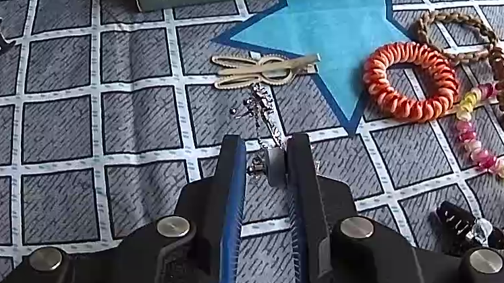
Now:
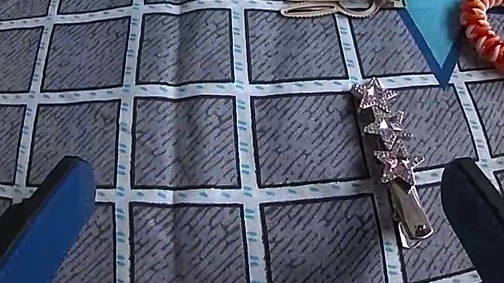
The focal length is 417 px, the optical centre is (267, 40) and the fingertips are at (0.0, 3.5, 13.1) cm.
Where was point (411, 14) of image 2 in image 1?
[322, 77]
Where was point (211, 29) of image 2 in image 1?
[159, 104]
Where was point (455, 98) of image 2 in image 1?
[362, 145]
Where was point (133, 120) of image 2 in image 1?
[106, 185]
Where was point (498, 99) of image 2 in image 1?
[398, 142]
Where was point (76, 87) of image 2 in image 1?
[53, 159]
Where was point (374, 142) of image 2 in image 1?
[298, 187]
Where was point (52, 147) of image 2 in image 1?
[40, 211]
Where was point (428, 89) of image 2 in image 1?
[339, 140]
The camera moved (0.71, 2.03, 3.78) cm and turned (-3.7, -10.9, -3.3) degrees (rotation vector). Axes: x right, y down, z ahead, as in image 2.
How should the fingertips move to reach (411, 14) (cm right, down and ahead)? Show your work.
Match in image 1: (322, 77)
Lens distortion: small
Without the rotation = (322, 77) rotated by (3.7, 10.9, 3.3) degrees = (404, 57)
Parallax in y = 57 − 14 = 43 px
Pixels from centre = 57 − 40 = 17 px
Depth = (focal length × move down − pixels from centre × move ahead) / parallax = (417 × 2.03 − 17 × 3.78) / 43 = (846.51 − 64.26) / 43 = 782.25 / 43 = 18.2 cm
Right of the camera ≈ 6.6 cm
Down from the camera ≈ -1.2 cm
From the fingertips = (right, down, depth) − fingertips = (6.6, -1.2, 18.2) − (0.0, 3.5, 13.1) = (6.6, -4.7, 5.1) cm
If I closed now, would that point be between the fingertips? no
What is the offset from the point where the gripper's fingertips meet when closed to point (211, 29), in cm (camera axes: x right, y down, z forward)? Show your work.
Match in image 1: (159, 104)
Lens distortion: small
Without the rotation = (159, 104) rotated by (3.7, 10.9, 3.3) degrees = (238, 71)
Parallax in y = 71 − 29 = 42 px
Pixels from centre = 71 − 40 = 31 px
Depth = (focal length × move down − pixels from centre × move ahead) / parallax = (417 × 2.03 − 31 × 3.78) / 42 = (846.51 − 117.18) / 42 = 729.33 / 42 = 17.4 cm
Right of the camera = (x − centre x) × depth / focal length = (211 − 267) × 17.4 / 417 = -2.3 cm
Down from the camera = (y − centre y) × depth / focal length = (29 − 40) × 17.4 / 417 = -0.5 cm
From the fingertips = (right, down, depth) − fingertips = (-2.3, -0.5, 17.4) − (0.0, 3.5, 13.1) = (-2.3, -4.0, 4.3) cm
If I closed now, would that point be between the fingertips? no
